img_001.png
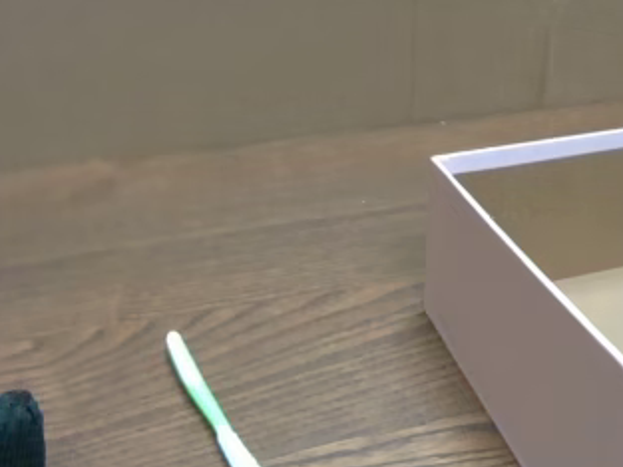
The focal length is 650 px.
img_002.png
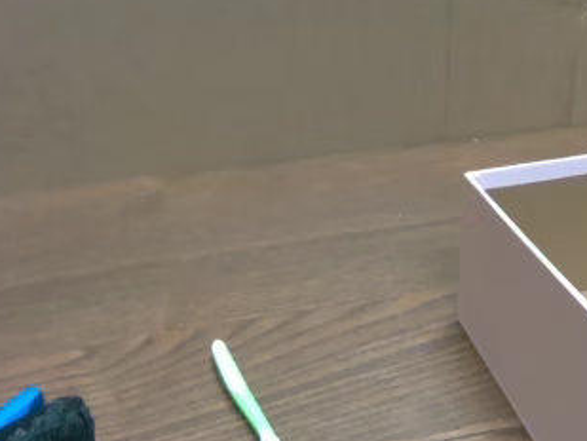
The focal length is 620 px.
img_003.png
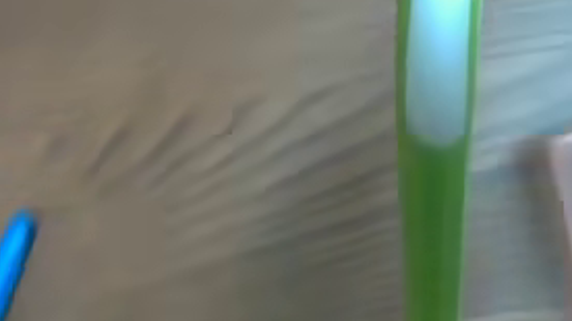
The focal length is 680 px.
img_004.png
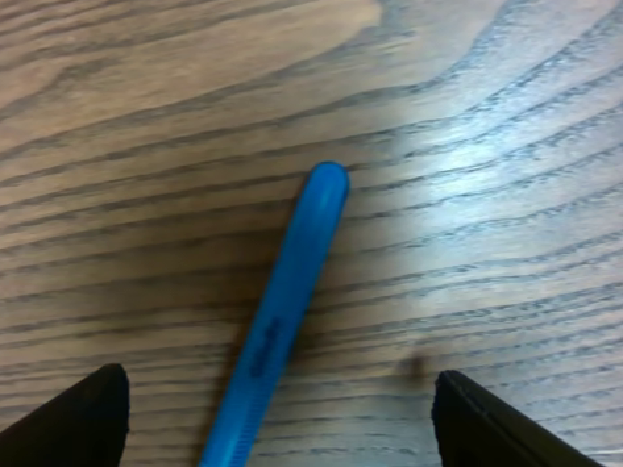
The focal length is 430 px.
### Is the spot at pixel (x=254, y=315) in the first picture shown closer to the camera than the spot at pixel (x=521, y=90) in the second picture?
yes

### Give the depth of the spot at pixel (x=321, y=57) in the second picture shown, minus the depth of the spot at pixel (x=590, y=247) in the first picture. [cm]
18.2 cm

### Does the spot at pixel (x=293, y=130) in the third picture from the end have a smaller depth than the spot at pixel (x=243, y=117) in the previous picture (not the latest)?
no

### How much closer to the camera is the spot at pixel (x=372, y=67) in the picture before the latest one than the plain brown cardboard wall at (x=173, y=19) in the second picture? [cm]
22.6 cm

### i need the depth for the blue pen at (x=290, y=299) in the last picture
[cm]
9.9 cm

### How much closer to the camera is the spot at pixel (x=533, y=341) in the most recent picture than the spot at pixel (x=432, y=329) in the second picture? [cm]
26.9 cm

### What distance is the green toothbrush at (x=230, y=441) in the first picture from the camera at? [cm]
30.6 cm

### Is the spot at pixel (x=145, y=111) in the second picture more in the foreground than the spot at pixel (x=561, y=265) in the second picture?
no

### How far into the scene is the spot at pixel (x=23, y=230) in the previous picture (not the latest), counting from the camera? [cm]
36.9 cm

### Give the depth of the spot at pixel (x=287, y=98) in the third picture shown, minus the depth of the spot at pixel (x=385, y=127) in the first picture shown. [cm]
-29.6 cm

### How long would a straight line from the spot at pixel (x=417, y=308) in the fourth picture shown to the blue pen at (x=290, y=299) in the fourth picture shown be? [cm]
3.3 cm

